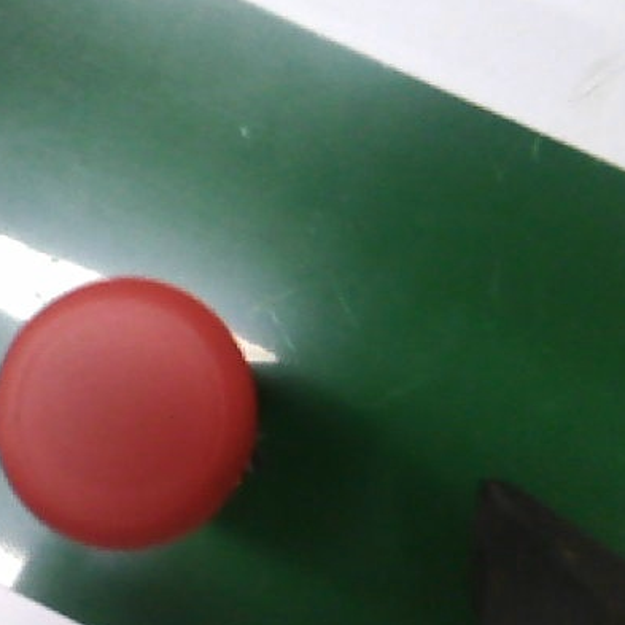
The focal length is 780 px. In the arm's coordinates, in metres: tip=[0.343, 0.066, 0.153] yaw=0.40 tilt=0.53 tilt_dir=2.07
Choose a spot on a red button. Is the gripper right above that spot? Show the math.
Red button: at (124, 403)
Spot straight below the gripper: (235, 521)
Error right in the image: about -0.012 m
Error up in the image: about 0.021 m
Image right, in the arm's axes = (cos(yaw), sin(yaw)) = (cos(0.40), sin(0.40)) = (0.921, 0.389)
Image up, in the arm's axes = (-sin(yaw), cos(yaw)) = (-0.389, 0.921)
Move = error right * image right + error up * image up = -0.012 * (0.921, 0.389) + 0.021 * (-0.389, 0.921) = (-0.019, 0.015) m
Goal = tip + move = (0.343, 0.066) + (-0.019, 0.015) = (0.324, 0.081) m
Distance to move = sqrt((-0.019)^2 + 0.015^2) = 0.024 m
Lined up (within 0.02 m)? 0.024 >= 0.02, so no
